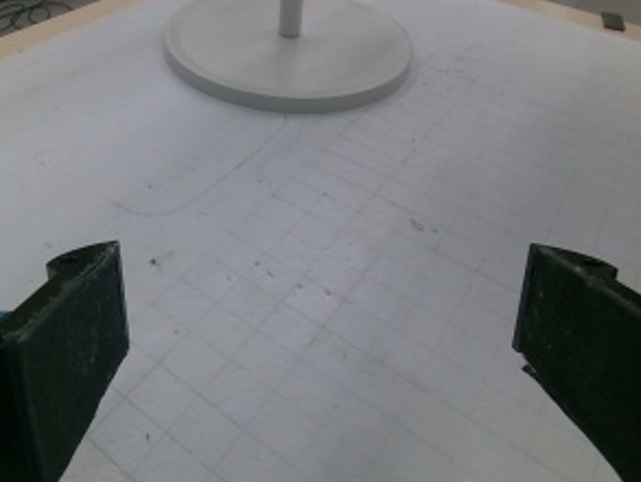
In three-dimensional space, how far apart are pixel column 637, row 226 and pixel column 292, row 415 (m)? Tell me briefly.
The distance separating pixel column 637, row 226 and pixel column 292, row 415 is roughly 0.24 m.
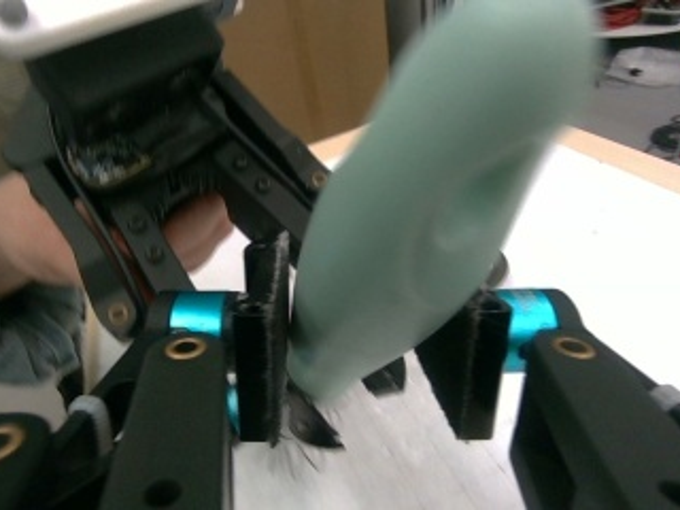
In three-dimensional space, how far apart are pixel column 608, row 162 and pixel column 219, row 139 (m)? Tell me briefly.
The distance separating pixel column 608, row 162 and pixel column 219, row 139 is roughly 0.47 m.
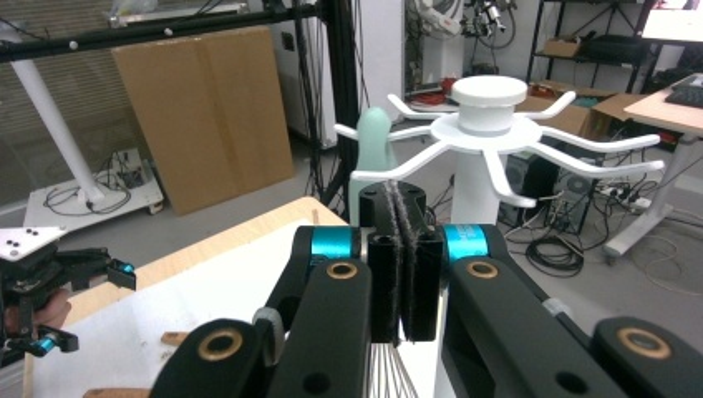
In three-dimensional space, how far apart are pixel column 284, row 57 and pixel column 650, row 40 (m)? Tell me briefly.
The distance separating pixel column 284, row 57 and pixel column 650, row 40 is roughly 1.87 m.
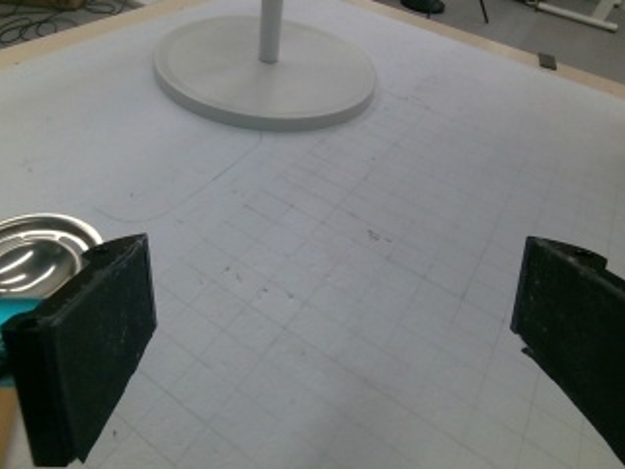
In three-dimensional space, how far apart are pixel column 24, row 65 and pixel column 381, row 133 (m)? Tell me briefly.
The distance separating pixel column 24, row 65 and pixel column 381, row 133 is roughly 0.31 m.
